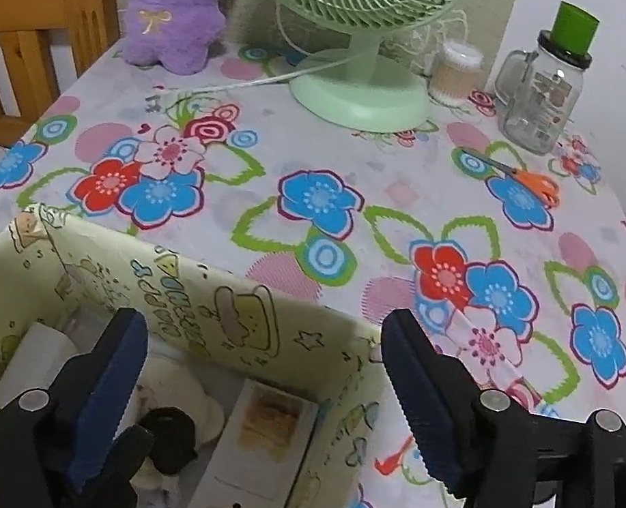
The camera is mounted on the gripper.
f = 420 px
What is the depth value of the point at (x=171, y=236)? [cm] Number only.
31.1

Please tell me the depth of the point at (x=4, y=123) as seen from the camera. [cm] Number only.
62.3

Between the point at (x=3, y=93) and the point at (x=259, y=356), which is nearer the lens?
point at (x=259, y=356)

Say the depth of the point at (x=424, y=81). [cm] Number only.
53.3

Which is at a greater distance from the camera, the point at (x=36, y=22) or the point at (x=37, y=337)?
point at (x=36, y=22)

Kindly provide the distance between the point at (x=36, y=22) and the point at (x=37, y=337). [cm] Number only.
55.2

